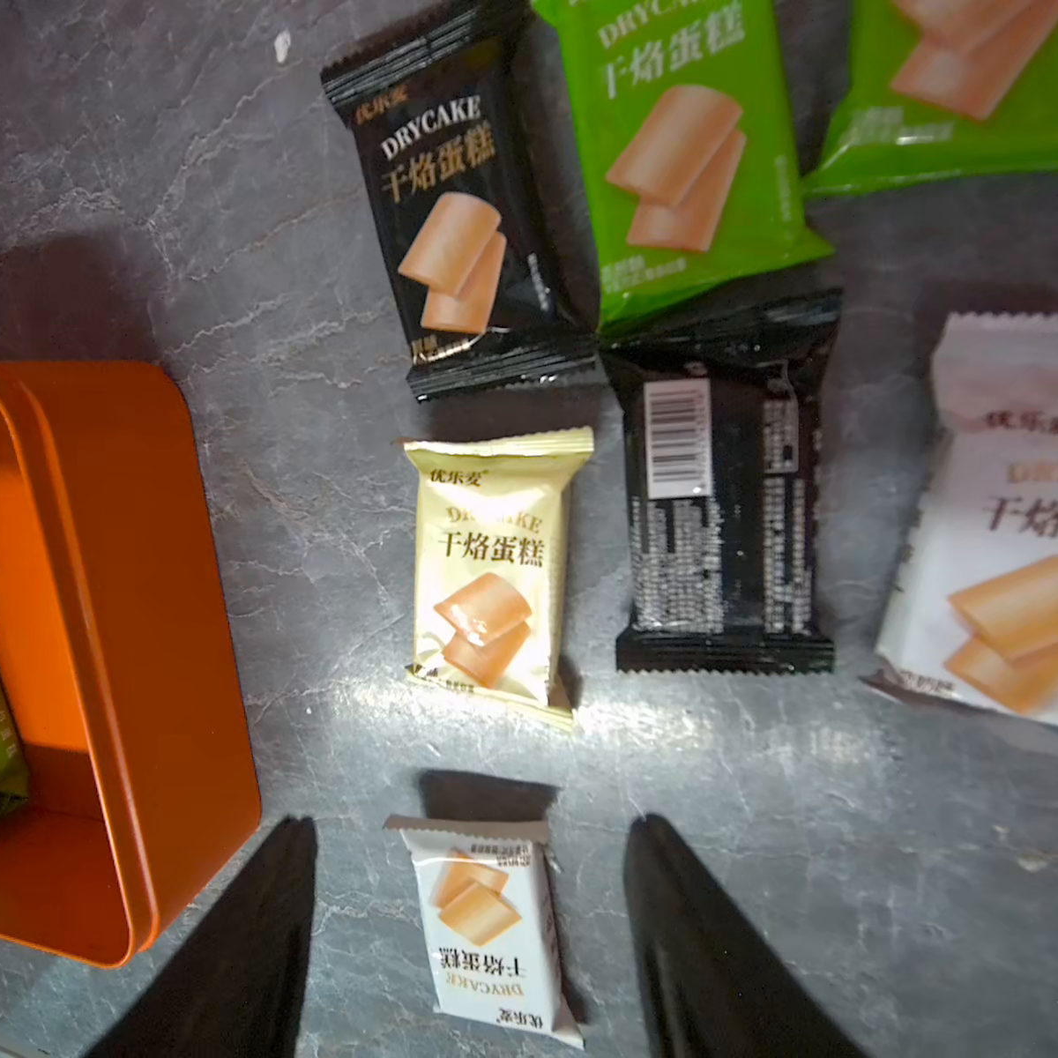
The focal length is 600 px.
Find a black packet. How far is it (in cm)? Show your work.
Position in the image: (717, 383)
Opposite edges: (721, 316), (721, 670)
Size in pixels = 670 - 316 = 354 px
True size ≈ 8.4 cm
Distance from the camera = focal length · true size / size in pixels = 600 · 8.4 / 354 = 14.2 cm
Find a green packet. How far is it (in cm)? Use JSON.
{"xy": [676, 78], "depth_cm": 13.0}
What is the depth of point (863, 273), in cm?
13.8
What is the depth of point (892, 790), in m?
0.159
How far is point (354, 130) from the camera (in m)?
0.155
